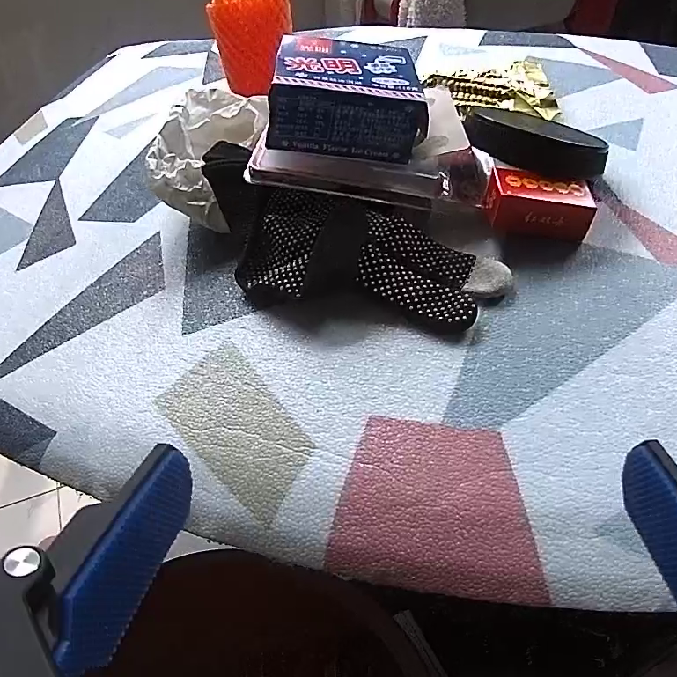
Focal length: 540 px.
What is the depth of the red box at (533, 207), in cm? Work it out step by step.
True size ≈ 3.2 cm
Edge pixels: (527, 234), (542, 178)
Size in the image = √((542 − 527)² + (234 − 178)²) = 58 px
Distance = focal length × true size / size in the image = 540 × 3.2 / 58 = 29.8 cm
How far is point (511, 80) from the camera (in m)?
0.404
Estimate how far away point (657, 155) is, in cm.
36.0
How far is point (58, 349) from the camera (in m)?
0.267
